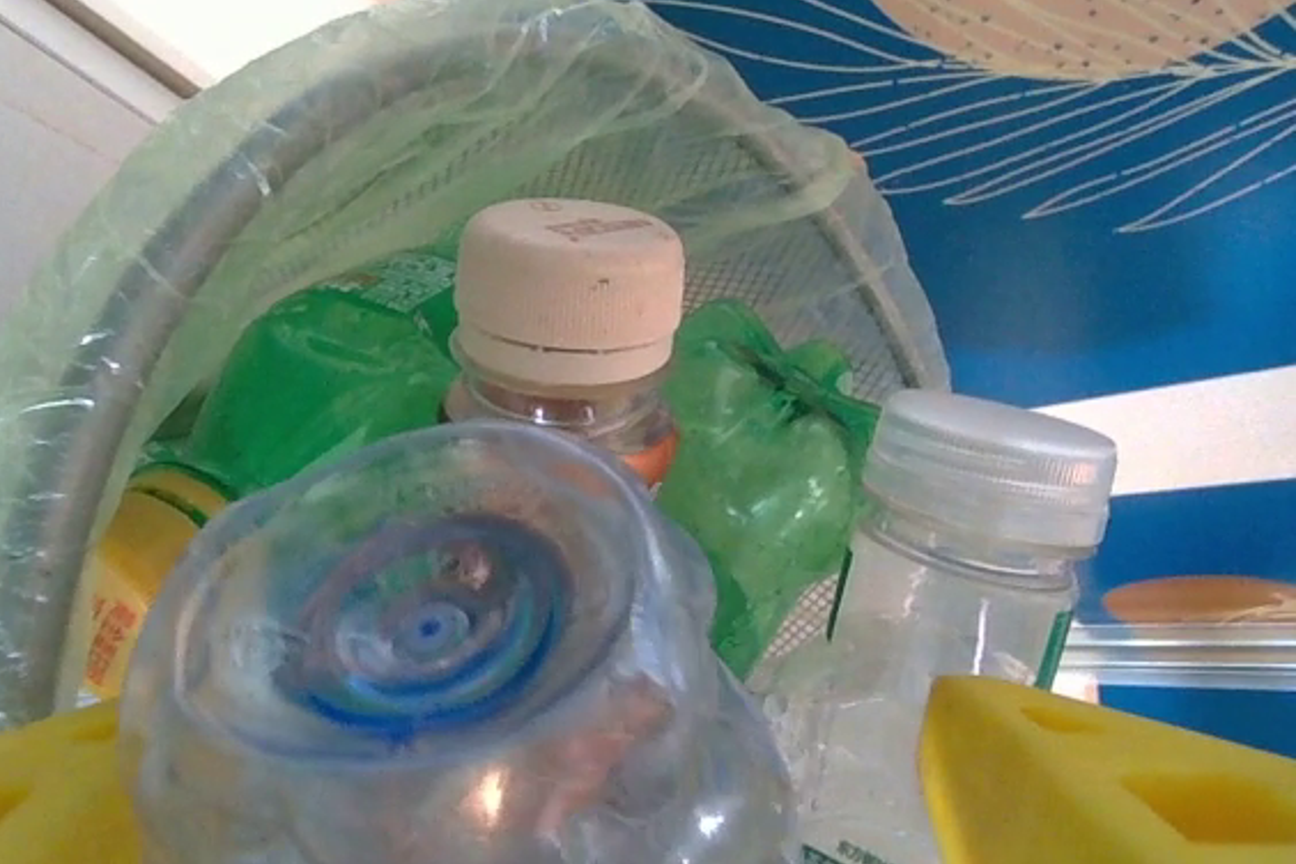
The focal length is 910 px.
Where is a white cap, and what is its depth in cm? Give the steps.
Position in the image: (1016, 476)
Opposite edges: (976, 531), (1007, 406)
Apparent size = √((1007 - 976)² + (531 - 406)²) = 129 px
Physical size ≈ 2.3 cm
Distance = focal length · physical size / apparent size = 910 · 2.3 / 129 = 16.2 cm
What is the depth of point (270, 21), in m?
0.392
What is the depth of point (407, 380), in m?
0.157
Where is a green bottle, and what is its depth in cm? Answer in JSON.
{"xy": [761, 481], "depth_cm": 18.5}
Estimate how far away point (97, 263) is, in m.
0.110
